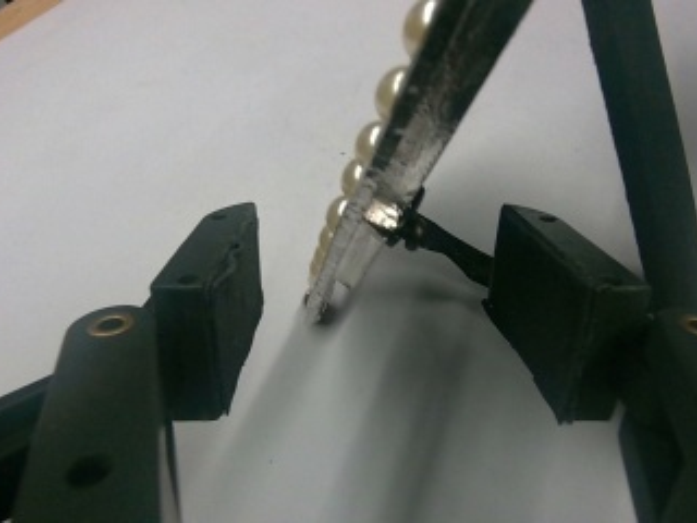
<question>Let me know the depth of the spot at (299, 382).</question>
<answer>roughly 5.8 inches</answer>
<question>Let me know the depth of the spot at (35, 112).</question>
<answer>roughly 10.1 inches</answer>
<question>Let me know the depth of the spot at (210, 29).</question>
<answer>roughly 11.7 inches</answer>
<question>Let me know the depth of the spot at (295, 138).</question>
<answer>roughly 8.7 inches</answer>
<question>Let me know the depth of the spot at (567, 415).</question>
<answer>roughly 3.4 inches</answer>
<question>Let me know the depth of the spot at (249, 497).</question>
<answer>roughly 5.1 inches</answer>
